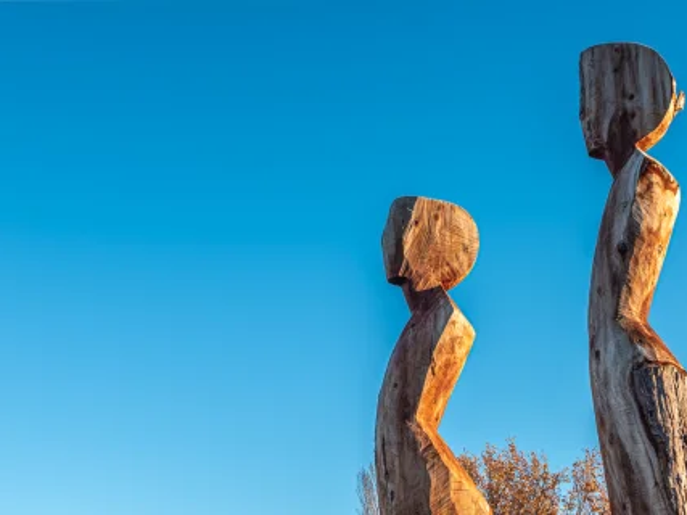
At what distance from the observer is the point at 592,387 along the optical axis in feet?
19.2

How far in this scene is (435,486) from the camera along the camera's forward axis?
21.5 ft

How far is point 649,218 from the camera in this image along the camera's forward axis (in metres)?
5.91

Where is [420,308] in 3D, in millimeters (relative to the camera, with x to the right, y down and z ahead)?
(512, 336, 7218)

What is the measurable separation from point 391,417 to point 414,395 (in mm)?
209

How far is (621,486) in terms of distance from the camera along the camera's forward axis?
18.0 feet

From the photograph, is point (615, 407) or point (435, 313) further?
point (435, 313)

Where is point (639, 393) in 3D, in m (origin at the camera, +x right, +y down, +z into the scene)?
(1.50, 0.69, 5.48)

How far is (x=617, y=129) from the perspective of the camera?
6.36 m

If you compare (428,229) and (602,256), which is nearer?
(602,256)

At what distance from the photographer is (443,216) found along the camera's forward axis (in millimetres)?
7405

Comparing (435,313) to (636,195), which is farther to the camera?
(435,313)

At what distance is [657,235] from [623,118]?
0.82m

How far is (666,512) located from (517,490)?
17.4 m

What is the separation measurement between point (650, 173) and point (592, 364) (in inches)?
43.8

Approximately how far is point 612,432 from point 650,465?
0.93 ft

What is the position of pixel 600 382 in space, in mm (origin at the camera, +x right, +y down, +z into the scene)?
(1364, 661, 5743)

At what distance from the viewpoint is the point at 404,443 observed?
22.2 ft

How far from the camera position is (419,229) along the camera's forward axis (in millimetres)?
7332

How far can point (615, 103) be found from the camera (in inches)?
253

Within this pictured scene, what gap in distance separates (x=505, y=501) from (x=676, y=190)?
55.2 feet
